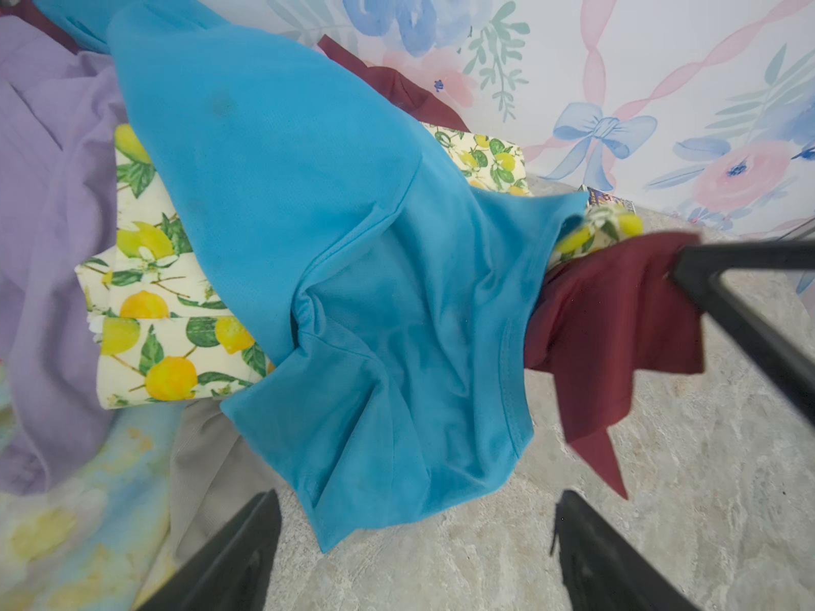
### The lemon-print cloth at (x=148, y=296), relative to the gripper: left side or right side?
Left

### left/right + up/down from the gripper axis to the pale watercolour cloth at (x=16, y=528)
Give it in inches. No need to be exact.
8 in left, 3 in down

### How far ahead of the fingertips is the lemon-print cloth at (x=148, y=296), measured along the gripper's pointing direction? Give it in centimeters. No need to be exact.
Roughly 9 cm

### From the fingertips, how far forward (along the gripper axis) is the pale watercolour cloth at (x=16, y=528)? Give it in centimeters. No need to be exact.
Roughly 5 cm

